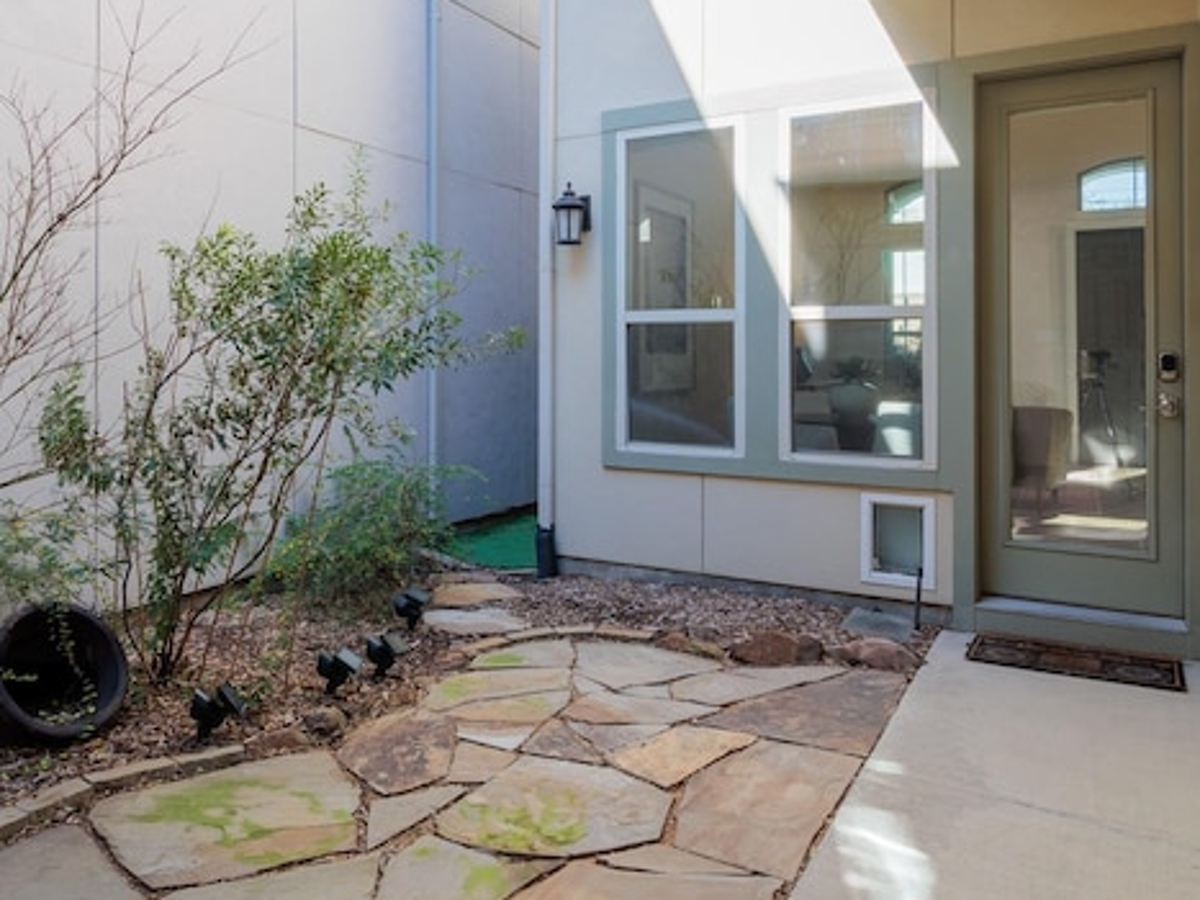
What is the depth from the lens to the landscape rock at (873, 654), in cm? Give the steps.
Edges: (828, 646), (920, 662)
Physical span across the line of sight: about 35.9 cm
Apparent span = sqrt((920 - 828)^2 + (662 - 646)^2) = 93 px
Focal length: about 980 px
Depth = focal length * physical span / apparent span = 980 * 35.9 / 93 = 378.3 cm
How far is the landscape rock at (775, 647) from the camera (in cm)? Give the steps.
Edges: (726, 649), (824, 648)
Physical span across the line of sight: about 38.2 cm
Apparent span = sqrt((824 - 726)^2 + (649 - 648)^2) = 98 px
Depth = focal length * physical span / apparent span = 980 * 38.2 / 98 = 382.0 cm
